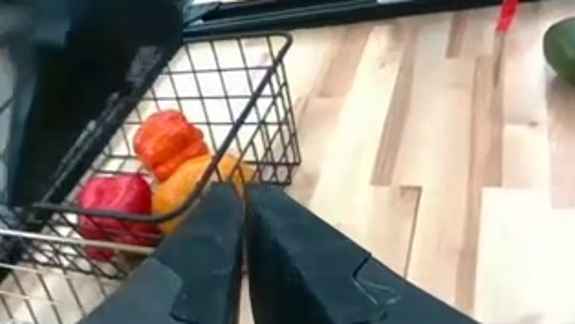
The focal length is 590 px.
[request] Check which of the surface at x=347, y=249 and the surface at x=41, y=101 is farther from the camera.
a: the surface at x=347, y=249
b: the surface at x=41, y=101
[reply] b: the surface at x=41, y=101
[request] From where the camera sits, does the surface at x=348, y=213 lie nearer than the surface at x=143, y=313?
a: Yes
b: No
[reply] b: No
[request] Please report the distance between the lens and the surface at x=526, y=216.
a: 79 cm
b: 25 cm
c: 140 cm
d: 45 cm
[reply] d: 45 cm
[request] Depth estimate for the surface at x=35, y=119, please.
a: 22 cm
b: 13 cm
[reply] a: 22 cm
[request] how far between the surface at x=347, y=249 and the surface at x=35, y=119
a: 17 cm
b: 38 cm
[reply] a: 17 cm
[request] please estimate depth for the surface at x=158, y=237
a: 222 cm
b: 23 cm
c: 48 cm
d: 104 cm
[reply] c: 48 cm
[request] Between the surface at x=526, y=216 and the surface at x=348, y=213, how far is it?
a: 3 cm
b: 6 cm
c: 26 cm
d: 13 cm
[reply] d: 13 cm
